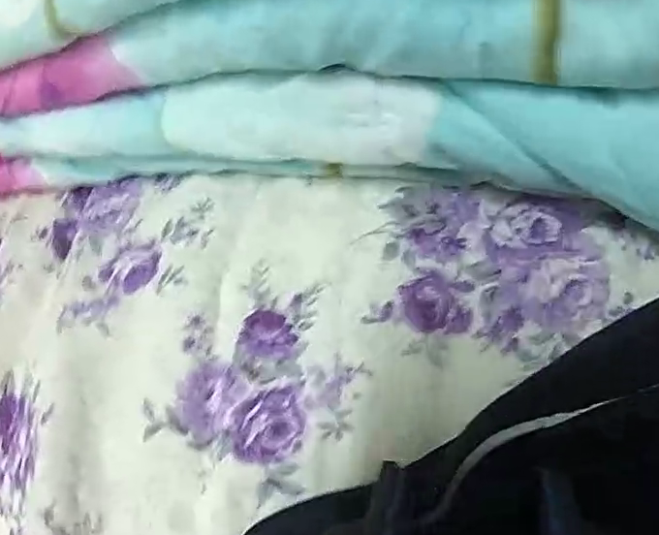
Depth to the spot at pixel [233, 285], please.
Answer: From the viewpoint of this photo, the spot at pixel [233, 285] is 169 millimeters away.
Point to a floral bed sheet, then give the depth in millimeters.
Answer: [86, 331], 178 millimeters
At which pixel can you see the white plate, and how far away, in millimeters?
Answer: I don't see any white plate in this image.
